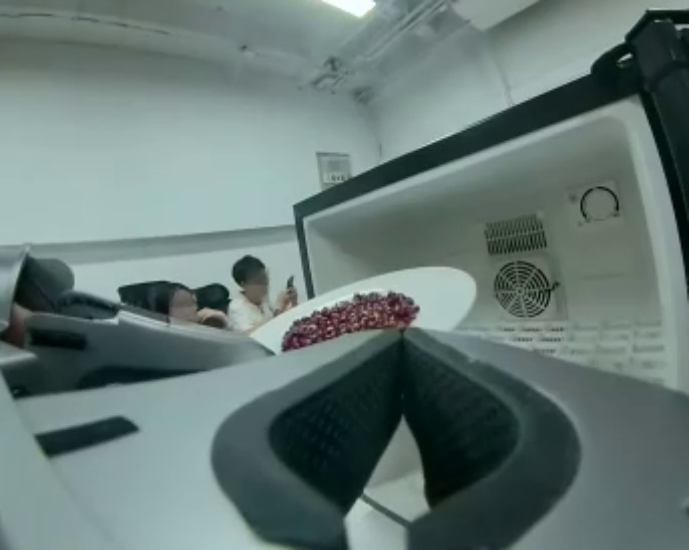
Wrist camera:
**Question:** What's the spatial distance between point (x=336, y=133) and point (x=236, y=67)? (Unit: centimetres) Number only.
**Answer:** 125.8

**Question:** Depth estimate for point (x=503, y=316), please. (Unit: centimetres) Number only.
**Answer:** 40.5

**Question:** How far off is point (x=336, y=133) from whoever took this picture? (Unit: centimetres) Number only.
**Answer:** 310.3

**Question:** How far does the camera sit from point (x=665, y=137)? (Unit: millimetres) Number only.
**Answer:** 86

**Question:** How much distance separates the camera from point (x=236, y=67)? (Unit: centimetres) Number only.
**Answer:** 242.9

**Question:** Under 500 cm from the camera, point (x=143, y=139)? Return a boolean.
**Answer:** true

